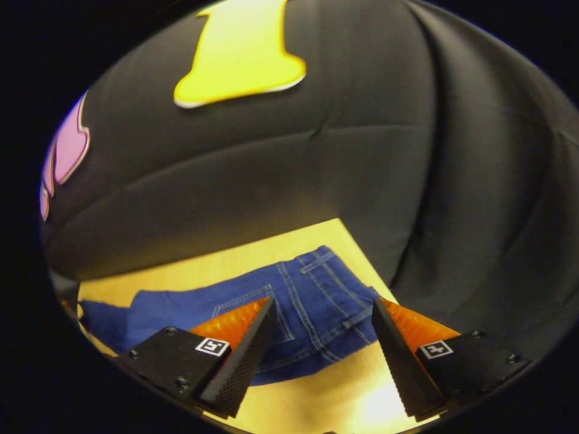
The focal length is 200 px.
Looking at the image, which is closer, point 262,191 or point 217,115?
point 217,115

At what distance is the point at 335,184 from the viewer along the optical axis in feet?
1.16

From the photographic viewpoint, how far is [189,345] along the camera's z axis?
58 mm

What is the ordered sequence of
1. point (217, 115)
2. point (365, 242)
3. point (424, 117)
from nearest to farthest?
point (217, 115), point (424, 117), point (365, 242)

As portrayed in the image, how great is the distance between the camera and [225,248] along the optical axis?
0.37 meters

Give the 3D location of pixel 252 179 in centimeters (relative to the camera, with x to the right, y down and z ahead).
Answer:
(-6.0, -6.7, 29.9)

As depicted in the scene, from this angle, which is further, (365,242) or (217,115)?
(365,242)

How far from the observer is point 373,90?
25.2 cm

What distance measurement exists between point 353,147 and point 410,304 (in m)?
0.76

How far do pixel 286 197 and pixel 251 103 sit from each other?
18.9cm

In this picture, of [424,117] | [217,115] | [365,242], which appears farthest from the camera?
[365,242]

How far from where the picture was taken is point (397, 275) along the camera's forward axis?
66.0 centimetres

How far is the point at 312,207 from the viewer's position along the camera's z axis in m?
0.37

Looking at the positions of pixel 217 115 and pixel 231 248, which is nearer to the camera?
pixel 217 115

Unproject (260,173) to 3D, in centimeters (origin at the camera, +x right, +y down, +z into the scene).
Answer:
(-4.8, -7.8, 29.6)

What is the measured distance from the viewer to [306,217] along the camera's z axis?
383mm

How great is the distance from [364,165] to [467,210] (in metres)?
0.32

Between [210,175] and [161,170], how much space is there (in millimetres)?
82

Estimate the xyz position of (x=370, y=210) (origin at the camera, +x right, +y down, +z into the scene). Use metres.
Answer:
(0.194, -0.018, 0.433)

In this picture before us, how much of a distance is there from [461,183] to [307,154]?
39.3 centimetres

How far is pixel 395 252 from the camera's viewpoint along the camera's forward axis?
0.58 m

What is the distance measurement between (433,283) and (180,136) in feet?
2.63

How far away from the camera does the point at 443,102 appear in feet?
0.89
